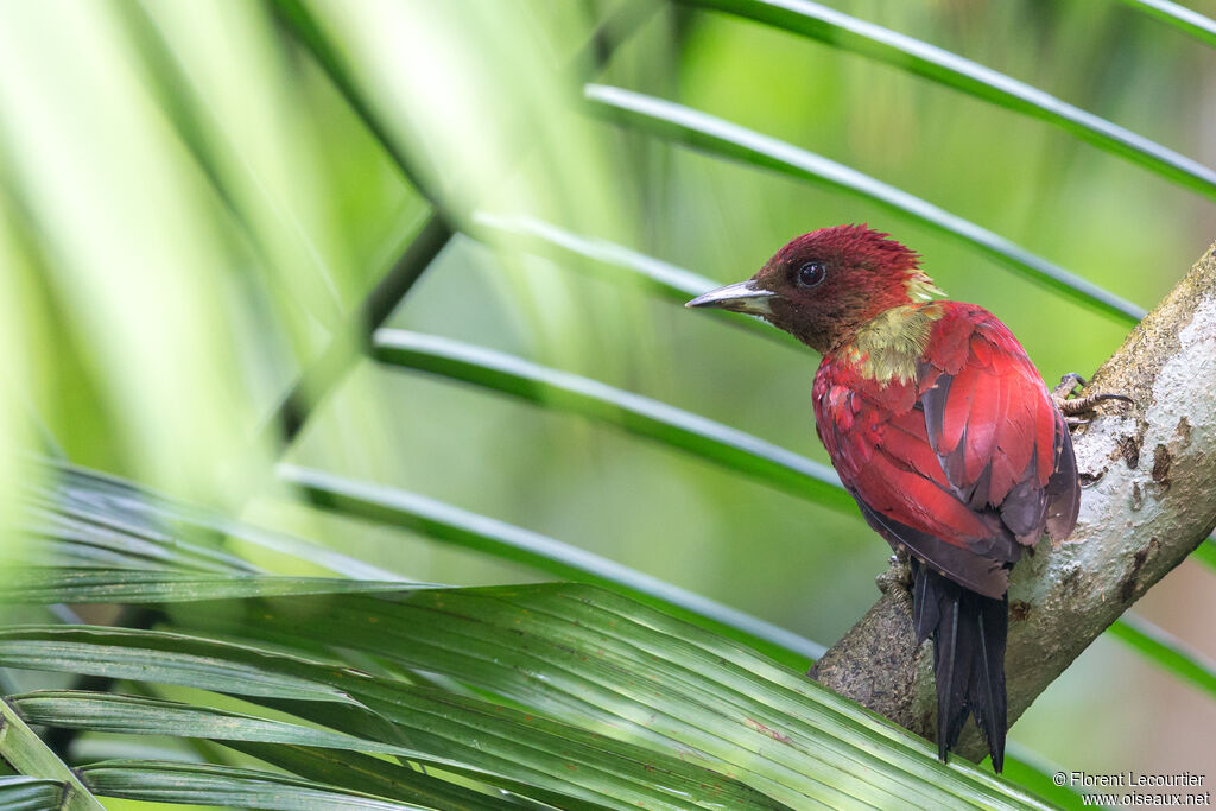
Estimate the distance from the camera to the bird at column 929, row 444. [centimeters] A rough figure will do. ~50 cm
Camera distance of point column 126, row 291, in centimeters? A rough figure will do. ~22 cm
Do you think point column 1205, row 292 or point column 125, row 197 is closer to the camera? point column 125, row 197
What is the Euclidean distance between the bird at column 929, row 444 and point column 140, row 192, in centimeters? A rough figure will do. ~33 cm
